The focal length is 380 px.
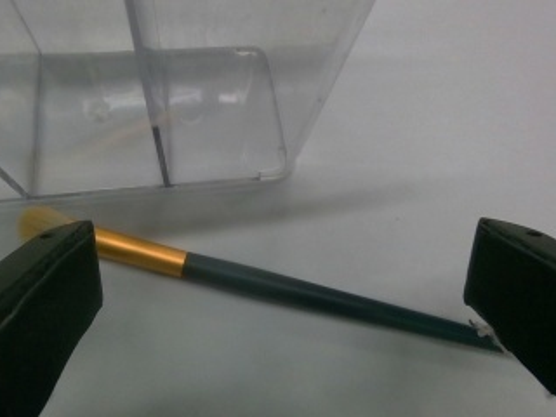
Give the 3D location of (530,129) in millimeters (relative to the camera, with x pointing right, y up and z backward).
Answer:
(98, 31, -155)

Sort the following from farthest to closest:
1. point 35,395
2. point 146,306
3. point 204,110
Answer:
point 204,110 → point 146,306 → point 35,395

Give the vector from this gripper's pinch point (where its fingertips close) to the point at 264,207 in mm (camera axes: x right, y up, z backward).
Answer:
(-4, 8, -9)

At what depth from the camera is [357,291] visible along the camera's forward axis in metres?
0.12

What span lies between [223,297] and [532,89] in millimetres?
152

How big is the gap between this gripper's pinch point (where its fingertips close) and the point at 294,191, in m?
0.02

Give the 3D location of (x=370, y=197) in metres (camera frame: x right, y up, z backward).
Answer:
(0.031, 0.004, -0.131)

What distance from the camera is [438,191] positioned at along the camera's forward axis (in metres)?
0.14

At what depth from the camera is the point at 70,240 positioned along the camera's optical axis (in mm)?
72

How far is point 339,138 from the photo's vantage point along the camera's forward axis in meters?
0.14

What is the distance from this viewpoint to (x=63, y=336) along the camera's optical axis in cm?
7.0

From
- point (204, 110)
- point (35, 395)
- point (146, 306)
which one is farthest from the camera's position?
point (204, 110)

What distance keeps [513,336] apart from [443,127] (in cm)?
9.3

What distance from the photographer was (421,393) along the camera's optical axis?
11.1 centimetres

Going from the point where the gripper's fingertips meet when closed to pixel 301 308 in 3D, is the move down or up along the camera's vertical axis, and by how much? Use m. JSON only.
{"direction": "down", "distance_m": 0.022}

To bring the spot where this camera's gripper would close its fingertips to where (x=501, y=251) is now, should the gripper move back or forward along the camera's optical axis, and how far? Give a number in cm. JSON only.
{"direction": "back", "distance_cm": 3.9}

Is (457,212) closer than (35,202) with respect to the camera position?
No

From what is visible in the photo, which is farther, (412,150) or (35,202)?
(412,150)

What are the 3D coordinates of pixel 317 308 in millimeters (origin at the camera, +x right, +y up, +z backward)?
(11, -30, -113)

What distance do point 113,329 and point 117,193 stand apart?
0.134 feet

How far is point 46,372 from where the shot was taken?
6.4 centimetres

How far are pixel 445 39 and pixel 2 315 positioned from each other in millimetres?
182

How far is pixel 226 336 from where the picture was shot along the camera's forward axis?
10.6 centimetres

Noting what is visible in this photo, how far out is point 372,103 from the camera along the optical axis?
14.6 centimetres

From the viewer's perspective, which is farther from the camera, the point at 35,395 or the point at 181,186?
the point at 181,186

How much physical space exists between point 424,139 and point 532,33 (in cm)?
8.4
